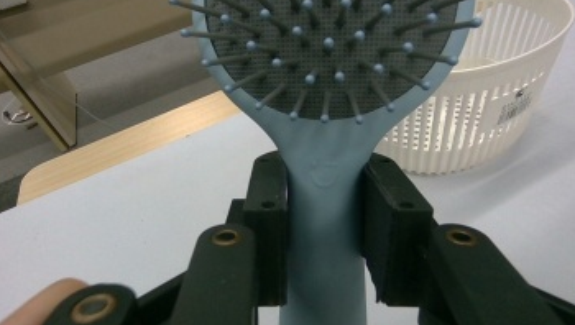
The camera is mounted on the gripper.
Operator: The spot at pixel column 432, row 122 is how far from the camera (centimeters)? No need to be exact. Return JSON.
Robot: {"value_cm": 24}
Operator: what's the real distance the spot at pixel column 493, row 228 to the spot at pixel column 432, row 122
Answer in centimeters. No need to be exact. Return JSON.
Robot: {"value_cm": 9}
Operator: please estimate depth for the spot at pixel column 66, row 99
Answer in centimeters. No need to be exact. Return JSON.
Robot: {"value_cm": 182}
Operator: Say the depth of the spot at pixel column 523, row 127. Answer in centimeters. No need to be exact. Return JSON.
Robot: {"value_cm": 28}
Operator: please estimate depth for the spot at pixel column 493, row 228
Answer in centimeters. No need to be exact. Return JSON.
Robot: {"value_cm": 25}
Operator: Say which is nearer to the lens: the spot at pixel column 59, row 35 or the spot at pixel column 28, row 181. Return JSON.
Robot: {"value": "spot at pixel column 28, row 181"}
